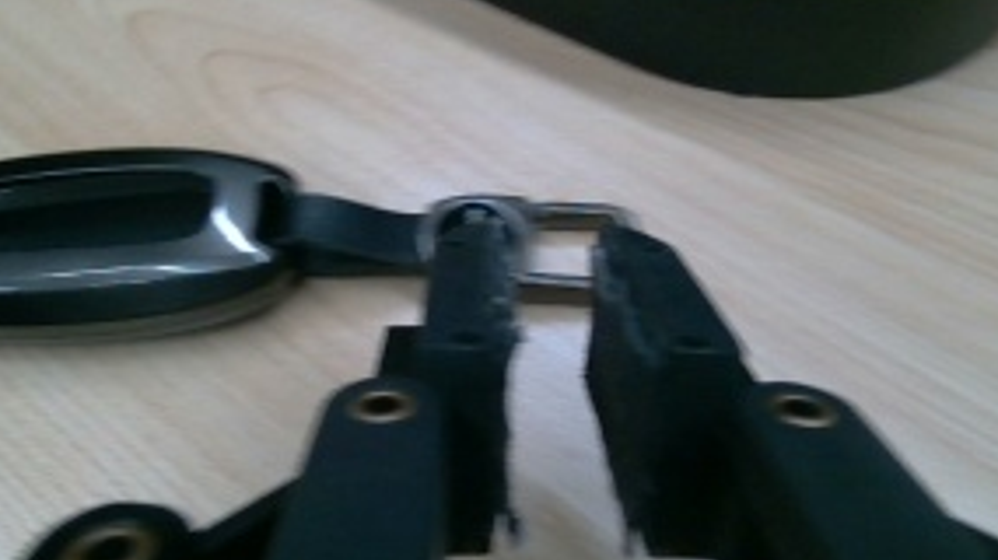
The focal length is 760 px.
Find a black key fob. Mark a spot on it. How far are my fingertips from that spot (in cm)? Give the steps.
Where the fingertips would meet: pixel (545, 306), depth ≈ 11.2 cm
Black key fob: pixel (82, 243), depth ≈ 13.6 cm
Forward = object depth - fingertip depth = 13.6 - 11.2 = 2.4 cm
Right of the fingertips ≈ -8.1 cm
Down from the fingertips ≈ -1.0 cm
Total distance = √(forward² + right² + down²) = √(2.4² + (-8.1)² + (-1.0)²) = 8.5 cm
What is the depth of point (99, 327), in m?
0.136
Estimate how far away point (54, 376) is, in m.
0.140
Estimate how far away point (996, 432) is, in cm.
12.9
